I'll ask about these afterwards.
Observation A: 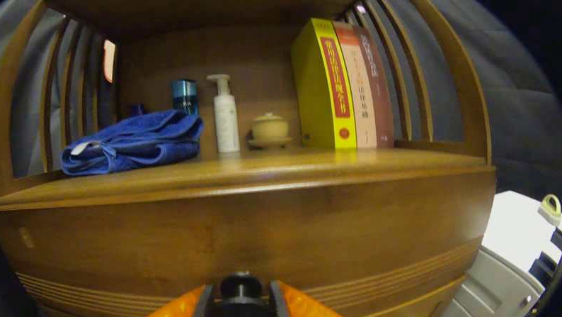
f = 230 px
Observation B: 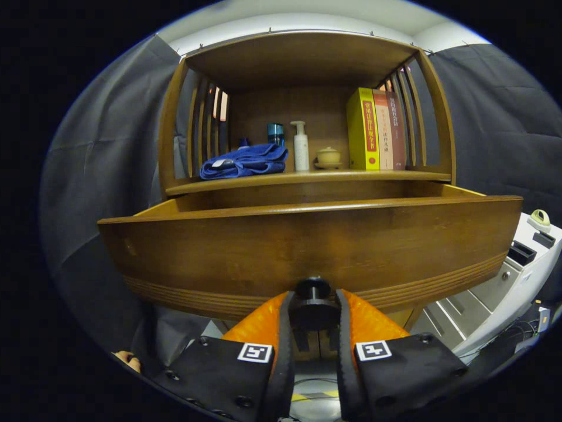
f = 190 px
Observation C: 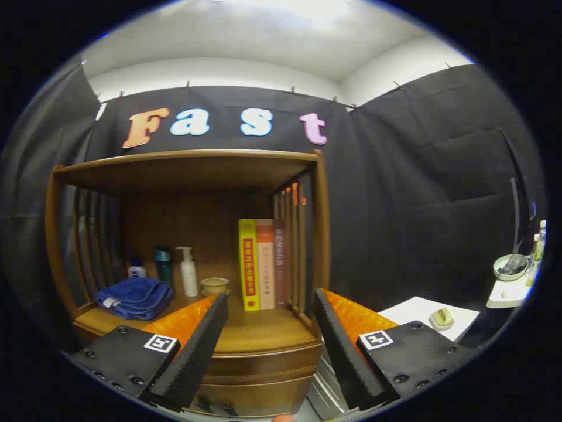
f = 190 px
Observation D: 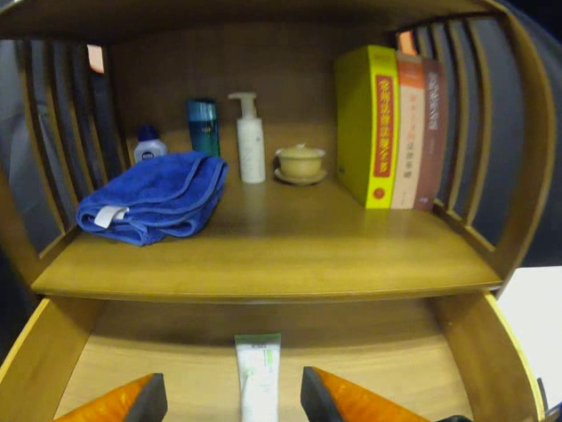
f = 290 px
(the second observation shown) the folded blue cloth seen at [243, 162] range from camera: 15.6 in.
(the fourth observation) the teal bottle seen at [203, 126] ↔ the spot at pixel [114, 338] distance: 16.4 in.
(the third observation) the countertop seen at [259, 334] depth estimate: 13.1 in.
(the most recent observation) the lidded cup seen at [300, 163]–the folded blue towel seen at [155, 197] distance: 10.6 in.
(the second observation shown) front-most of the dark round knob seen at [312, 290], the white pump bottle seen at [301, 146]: The dark round knob.
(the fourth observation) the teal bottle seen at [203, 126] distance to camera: 19.2 in.
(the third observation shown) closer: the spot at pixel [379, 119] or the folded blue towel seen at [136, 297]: The folded blue towel seen at [136, 297].
